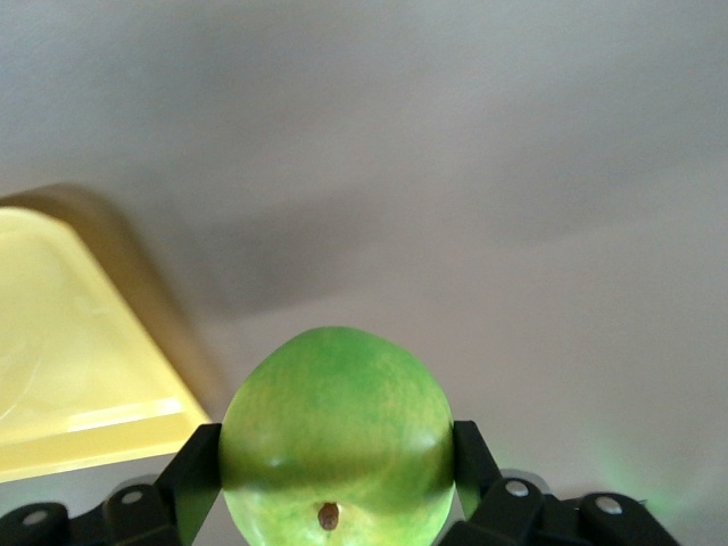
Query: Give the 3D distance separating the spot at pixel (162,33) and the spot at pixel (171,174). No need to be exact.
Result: 0.08 meters.
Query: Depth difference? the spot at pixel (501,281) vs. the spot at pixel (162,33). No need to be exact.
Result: 0.11 meters.
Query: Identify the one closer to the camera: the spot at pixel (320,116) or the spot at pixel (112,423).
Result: The spot at pixel (320,116).
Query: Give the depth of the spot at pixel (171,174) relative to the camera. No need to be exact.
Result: 0.29 meters.
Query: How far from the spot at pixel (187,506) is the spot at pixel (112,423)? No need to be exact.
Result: 0.38 meters.
